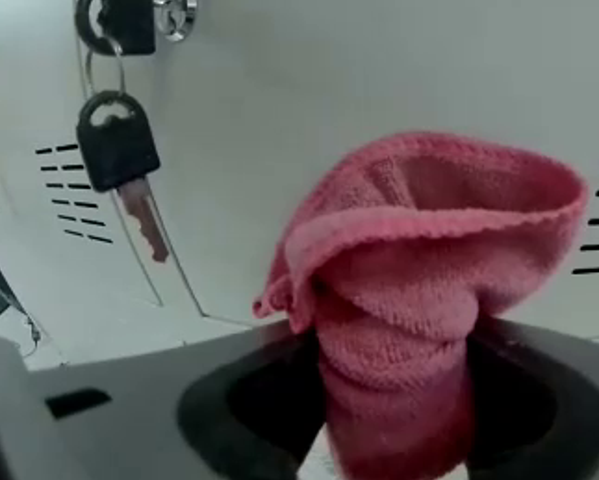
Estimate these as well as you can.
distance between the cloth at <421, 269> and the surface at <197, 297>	126mm.
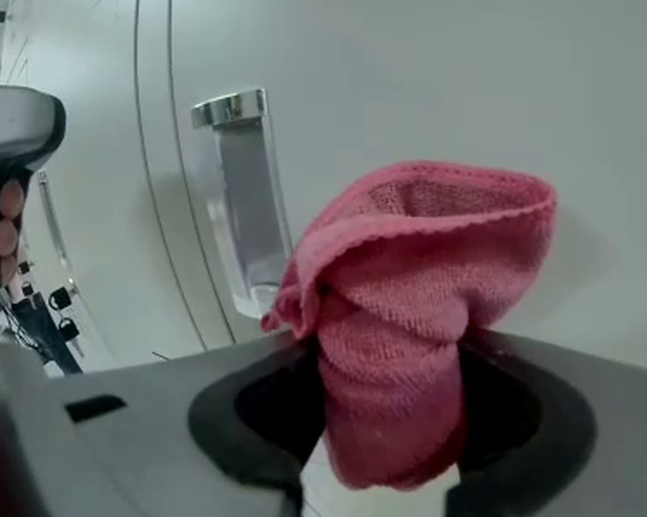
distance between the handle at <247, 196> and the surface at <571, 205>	127mm.
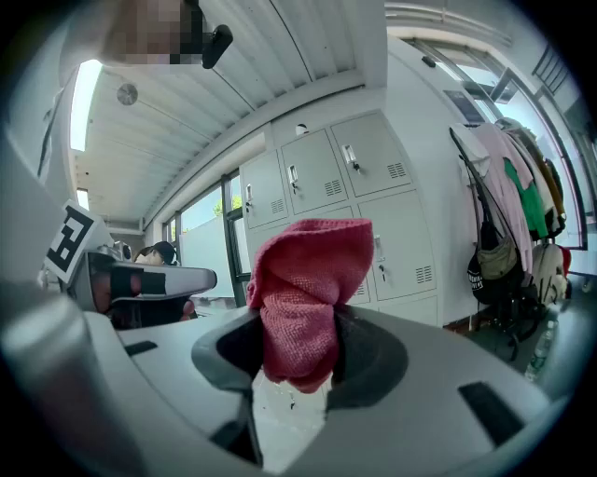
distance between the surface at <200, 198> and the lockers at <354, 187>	2853mm.
